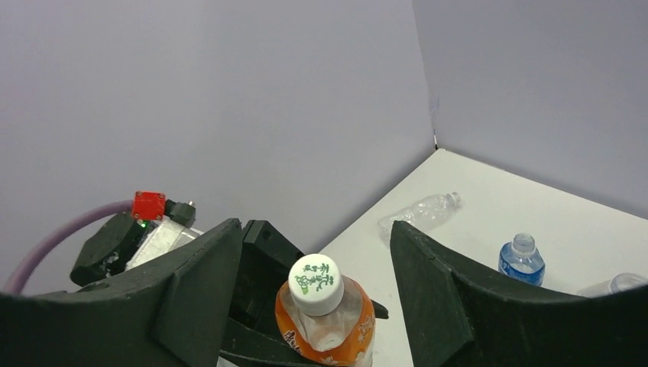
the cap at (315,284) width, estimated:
1.1 in
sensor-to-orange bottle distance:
7.5 in
